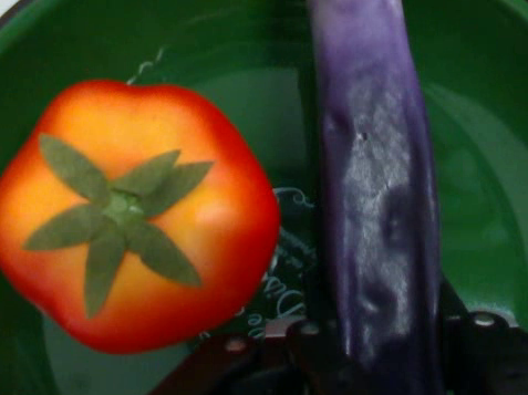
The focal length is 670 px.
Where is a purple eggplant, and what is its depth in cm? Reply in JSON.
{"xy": [378, 196], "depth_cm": 16.6}
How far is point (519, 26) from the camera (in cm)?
18.9
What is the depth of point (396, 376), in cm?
15.8
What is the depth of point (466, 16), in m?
0.193
